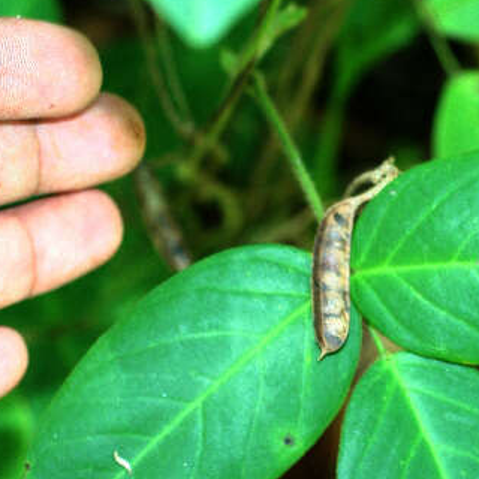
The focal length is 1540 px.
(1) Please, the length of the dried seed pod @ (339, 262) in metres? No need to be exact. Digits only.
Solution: 0.03
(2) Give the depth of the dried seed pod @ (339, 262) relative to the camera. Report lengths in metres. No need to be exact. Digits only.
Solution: 0.23
